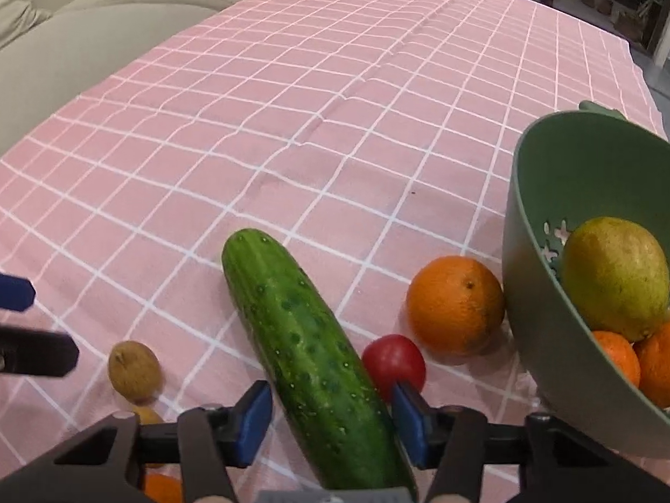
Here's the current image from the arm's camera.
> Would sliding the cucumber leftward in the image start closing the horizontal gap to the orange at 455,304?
no
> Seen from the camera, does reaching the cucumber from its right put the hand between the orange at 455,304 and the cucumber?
yes
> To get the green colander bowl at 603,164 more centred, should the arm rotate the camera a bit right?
yes
